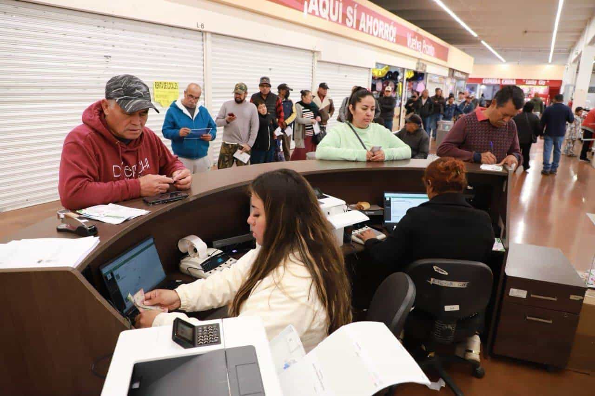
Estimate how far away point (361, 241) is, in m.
2.689
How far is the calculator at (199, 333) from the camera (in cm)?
88.3
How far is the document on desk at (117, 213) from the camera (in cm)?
160.0
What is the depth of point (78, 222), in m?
1.443
